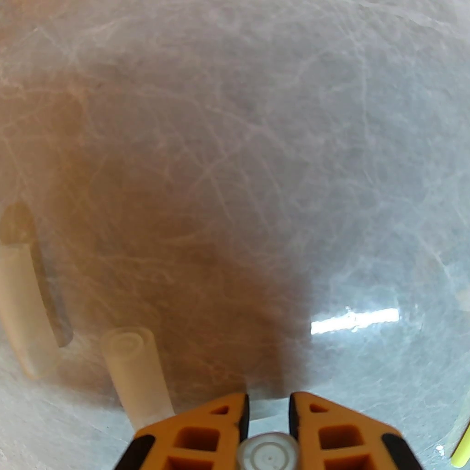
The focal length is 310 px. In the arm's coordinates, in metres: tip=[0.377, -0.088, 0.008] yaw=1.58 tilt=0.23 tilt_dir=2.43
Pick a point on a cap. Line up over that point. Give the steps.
Cap: pixel (273, 451)
Going straight down, the gripper lands at: (244, 389)
Gap right in the image ≈ 0.001 m
Gap up in the image ≈ 0.010 m, ignoring height (the point only appears below the landing spot because of the viewpoint)
Image right, in the arm's axes = (cos(yaw), sin(yaw)) = (cos(1.58), sin(1.58)) = (-0.009, 1.000)
Image up, in the arm's axes = (-sin(yaw), cos(yaw)) = (-1.000, -0.009)
Move = gap right · image right + gap up · image up = 0.001 · (-0.009, 1.000) + 0.010 · (-1.000, -0.009) = (-0.010, 0.001) m
Goal = tip + move = (0.377, -0.088) + (-0.010, 0.001) = (0.367, -0.087) m
Distance to move = √((-0.010)² + 0.001²) = 0.010 m
Lined up to begin with (within 0.02 m)? 0.010 < 0.02, so yes
